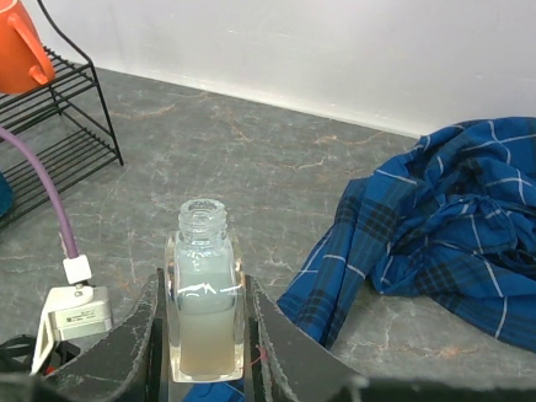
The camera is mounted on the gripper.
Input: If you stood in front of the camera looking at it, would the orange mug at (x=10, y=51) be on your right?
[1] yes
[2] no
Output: 1
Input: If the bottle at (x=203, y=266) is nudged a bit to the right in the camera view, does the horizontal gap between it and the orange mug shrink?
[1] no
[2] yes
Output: 1
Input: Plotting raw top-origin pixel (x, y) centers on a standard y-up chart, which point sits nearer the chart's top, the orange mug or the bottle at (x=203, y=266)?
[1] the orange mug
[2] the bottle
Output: 2
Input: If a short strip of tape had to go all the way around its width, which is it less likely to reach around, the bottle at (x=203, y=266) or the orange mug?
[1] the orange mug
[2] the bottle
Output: 1
